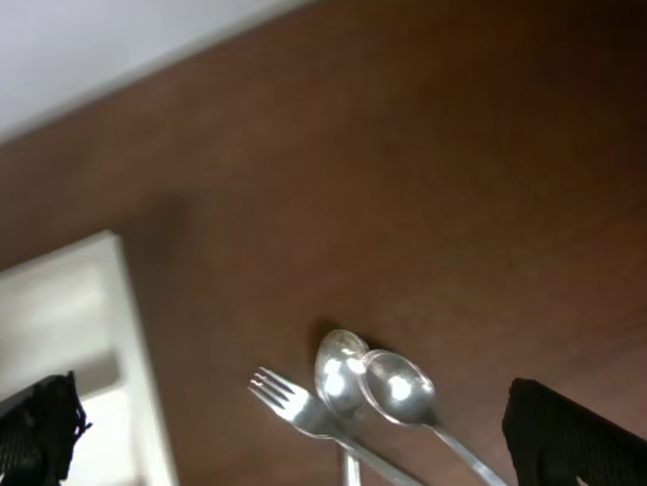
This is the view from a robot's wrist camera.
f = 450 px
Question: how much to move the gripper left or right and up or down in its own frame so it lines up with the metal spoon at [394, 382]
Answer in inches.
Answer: 3.1 inches right, then 6.7 inches down

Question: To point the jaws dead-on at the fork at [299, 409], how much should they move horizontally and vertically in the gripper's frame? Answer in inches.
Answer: 0.3 inches right, then 7.6 inches down

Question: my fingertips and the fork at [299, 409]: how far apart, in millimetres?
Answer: around 267 millimetres

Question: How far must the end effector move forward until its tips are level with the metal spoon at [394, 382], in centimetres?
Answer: around 19.1 centimetres

